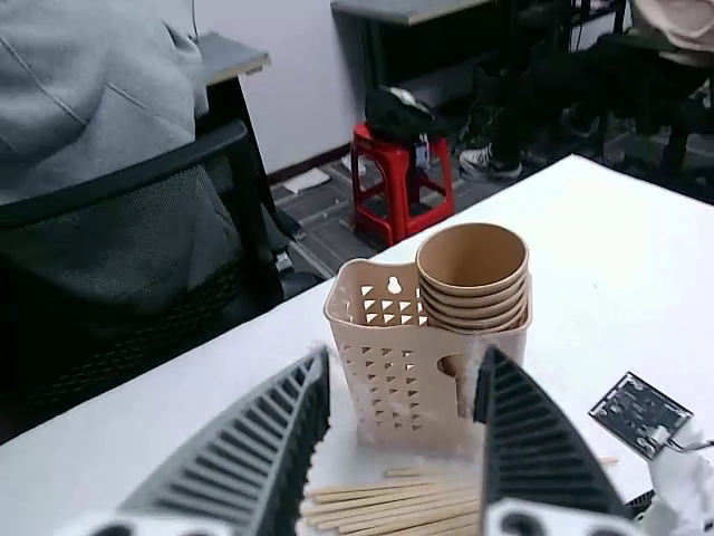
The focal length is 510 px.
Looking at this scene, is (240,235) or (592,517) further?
(240,235)

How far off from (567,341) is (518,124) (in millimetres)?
1251

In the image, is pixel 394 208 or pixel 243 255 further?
pixel 394 208

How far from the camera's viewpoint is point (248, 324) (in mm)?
563

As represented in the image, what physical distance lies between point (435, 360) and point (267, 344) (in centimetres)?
24.0

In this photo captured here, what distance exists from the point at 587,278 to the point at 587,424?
17.9cm

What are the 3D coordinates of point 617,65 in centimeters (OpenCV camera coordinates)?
(69.5, -50.4, 130.5)

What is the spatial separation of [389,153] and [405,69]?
24.75 inches

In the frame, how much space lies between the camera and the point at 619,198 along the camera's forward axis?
2.101ft

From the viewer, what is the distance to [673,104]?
1.279 metres

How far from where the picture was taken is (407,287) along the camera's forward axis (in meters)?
0.396

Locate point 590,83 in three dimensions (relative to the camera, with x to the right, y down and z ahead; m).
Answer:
(0.658, -0.481, 1.372)

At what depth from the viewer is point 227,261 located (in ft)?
2.498

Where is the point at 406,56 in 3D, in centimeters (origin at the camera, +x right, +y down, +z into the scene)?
(21.8, -74.4, 184.2)

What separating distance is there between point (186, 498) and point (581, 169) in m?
0.727

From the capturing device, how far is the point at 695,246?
56.0 cm

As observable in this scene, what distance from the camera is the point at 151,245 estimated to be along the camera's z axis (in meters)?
0.693

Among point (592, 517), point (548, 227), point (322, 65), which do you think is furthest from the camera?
point (322, 65)

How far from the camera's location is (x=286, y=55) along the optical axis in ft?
6.104

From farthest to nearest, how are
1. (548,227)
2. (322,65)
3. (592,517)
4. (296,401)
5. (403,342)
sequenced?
1. (322,65)
2. (548,227)
3. (403,342)
4. (296,401)
5. (592,517)

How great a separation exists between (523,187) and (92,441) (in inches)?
23.00

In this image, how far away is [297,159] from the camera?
2.121 metres

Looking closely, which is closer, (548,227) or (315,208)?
(548,227)
